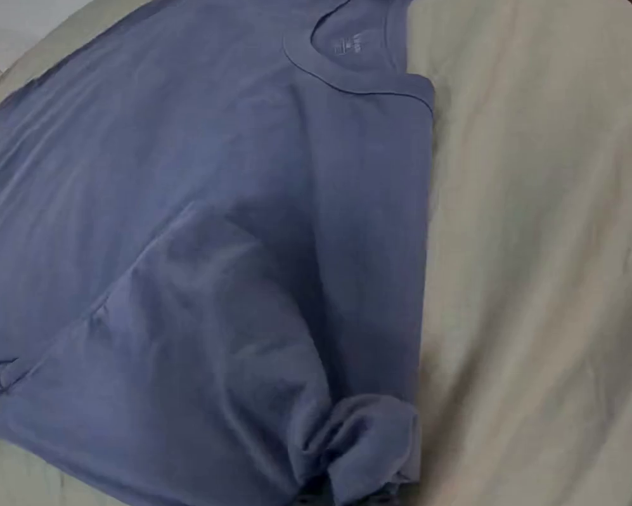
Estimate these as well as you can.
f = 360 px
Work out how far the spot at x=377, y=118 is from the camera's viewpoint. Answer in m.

~0.168 meters.

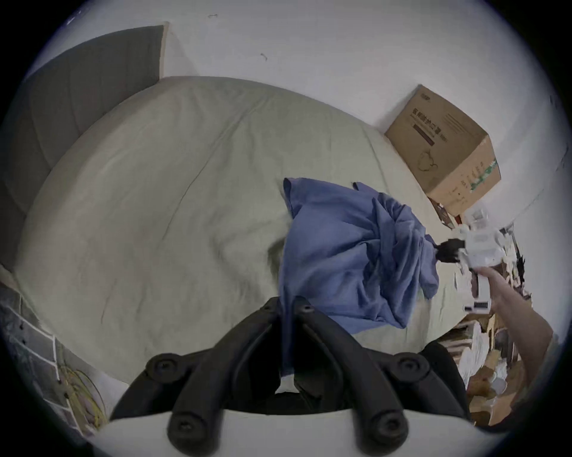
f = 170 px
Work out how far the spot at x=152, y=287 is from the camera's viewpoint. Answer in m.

~0.157 meters.

